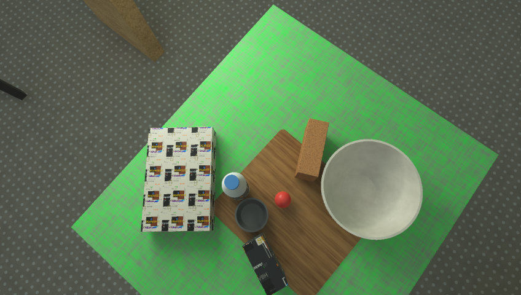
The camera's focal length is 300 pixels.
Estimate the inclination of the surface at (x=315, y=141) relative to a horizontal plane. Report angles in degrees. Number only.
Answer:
0
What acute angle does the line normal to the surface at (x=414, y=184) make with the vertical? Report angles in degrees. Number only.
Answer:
76
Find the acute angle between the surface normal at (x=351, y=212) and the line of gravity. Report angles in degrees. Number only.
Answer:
46
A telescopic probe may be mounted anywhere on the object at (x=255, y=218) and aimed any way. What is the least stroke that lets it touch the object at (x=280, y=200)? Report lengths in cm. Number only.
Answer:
2.3
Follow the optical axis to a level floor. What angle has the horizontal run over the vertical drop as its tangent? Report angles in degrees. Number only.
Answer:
14
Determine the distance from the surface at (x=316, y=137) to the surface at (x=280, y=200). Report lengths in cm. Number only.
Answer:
16.8
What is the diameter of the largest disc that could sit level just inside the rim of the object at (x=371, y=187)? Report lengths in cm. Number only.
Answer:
20.7
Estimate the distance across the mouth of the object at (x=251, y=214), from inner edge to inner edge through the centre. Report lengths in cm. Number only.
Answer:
7.3
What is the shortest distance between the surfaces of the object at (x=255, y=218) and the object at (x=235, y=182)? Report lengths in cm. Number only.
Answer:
0.5
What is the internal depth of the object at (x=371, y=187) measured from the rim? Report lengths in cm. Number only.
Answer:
10.0
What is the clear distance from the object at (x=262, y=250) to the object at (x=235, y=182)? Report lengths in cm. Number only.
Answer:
9.4
